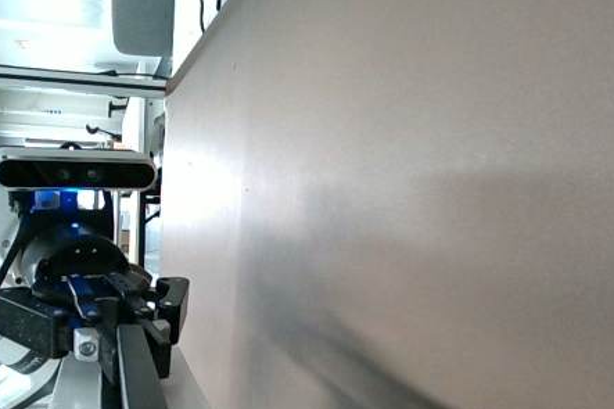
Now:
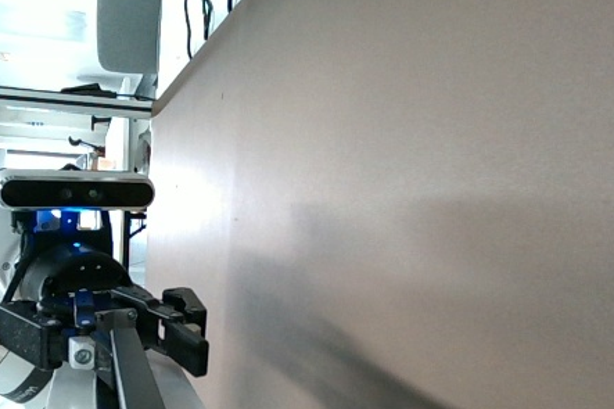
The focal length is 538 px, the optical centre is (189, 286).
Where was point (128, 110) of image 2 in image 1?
[142, 89]
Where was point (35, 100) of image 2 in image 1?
[49, 80]
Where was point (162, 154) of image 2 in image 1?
[176, 132]
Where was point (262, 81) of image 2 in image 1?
[273, 45]
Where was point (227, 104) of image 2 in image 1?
[239, 74]
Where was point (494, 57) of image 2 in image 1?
out of view
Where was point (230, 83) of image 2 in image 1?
[242, 52]
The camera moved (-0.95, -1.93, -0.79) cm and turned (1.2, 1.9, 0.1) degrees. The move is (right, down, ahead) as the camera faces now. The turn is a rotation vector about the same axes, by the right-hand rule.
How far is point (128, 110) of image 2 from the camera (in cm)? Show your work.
Match in image 1: (142, 89)
Lens distortion: small
Without the rotation = (142, 89) rotated by (-1.2, -1.9, -0.1) degrees = (124, 101)
Shift in y = 101 − 110 = -9 px, too small to triangulate
Depth by eye ≈ 131.5 cm
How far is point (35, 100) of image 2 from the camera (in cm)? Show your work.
Match in image 1: (49, 80)
Lens distortion: small
Without the rotation = (49, 80) rotated by (-1.2, -1.9, -0.1) degrees = (31, 91)
Shift in y = 91 − 100 = -9 px, too small to triangulate
Depth by eye ≈ 126.5 cm
